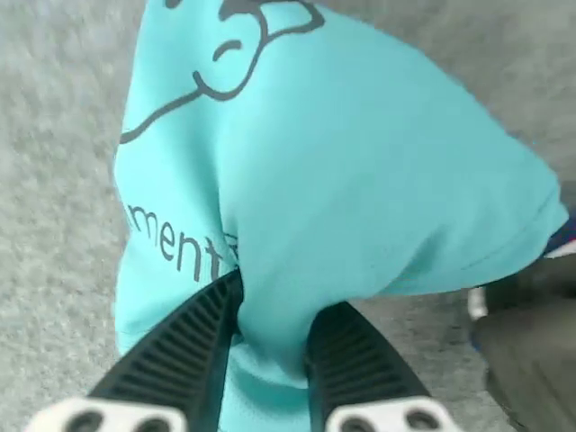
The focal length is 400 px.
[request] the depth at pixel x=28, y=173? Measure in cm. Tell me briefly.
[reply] The range from the camera to pixel x=28, y=173 is 22.4 cm.
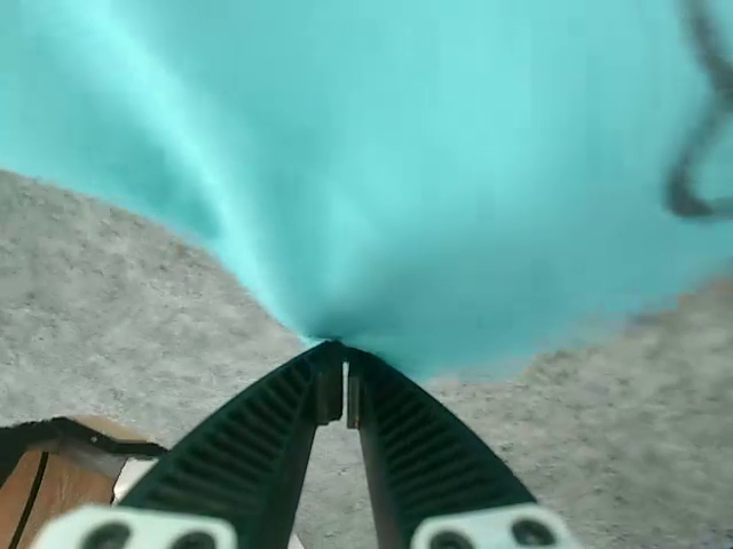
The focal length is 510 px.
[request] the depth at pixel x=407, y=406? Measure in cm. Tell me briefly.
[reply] The range from the camera to pixel x=407, y=406 is 10.8 cm.
